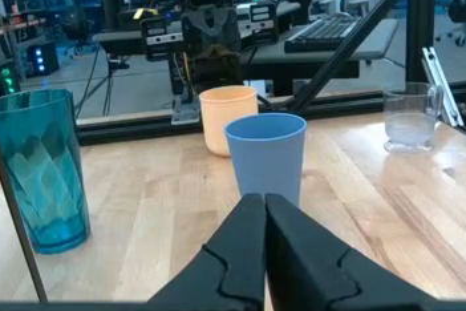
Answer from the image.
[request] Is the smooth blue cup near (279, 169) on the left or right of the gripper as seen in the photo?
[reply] right
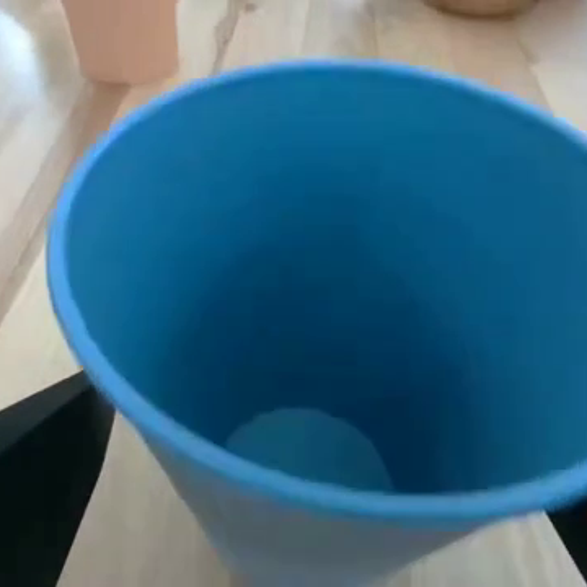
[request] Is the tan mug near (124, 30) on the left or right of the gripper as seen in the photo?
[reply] left
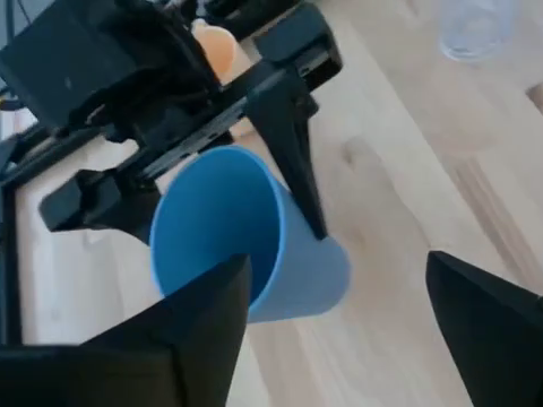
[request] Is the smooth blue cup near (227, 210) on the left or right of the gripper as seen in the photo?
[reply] left
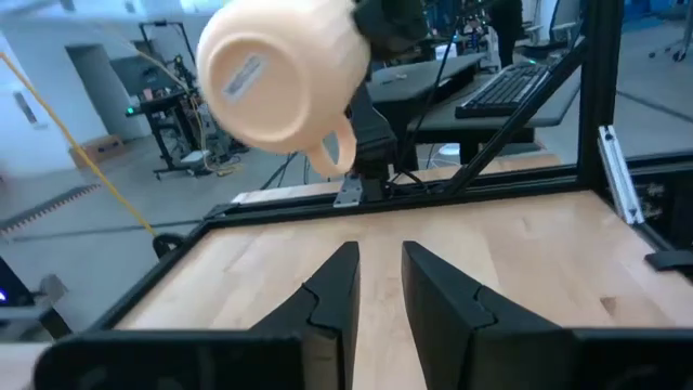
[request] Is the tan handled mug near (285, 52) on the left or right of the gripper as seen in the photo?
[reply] left
